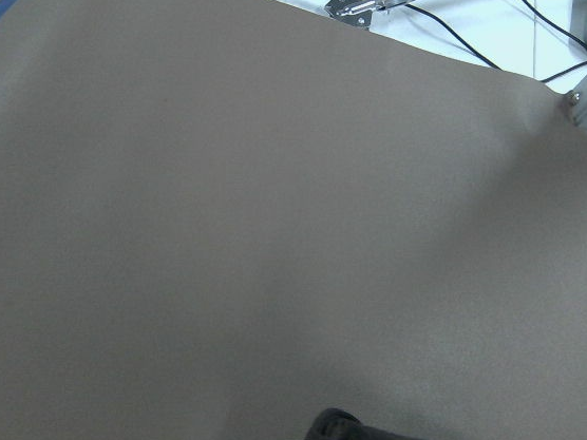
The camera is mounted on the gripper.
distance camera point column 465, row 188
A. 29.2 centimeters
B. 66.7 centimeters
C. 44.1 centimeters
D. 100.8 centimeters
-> A
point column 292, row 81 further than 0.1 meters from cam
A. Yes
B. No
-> A
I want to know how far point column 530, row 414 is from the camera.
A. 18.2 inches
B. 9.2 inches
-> B
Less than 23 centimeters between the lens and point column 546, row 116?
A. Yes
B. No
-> B
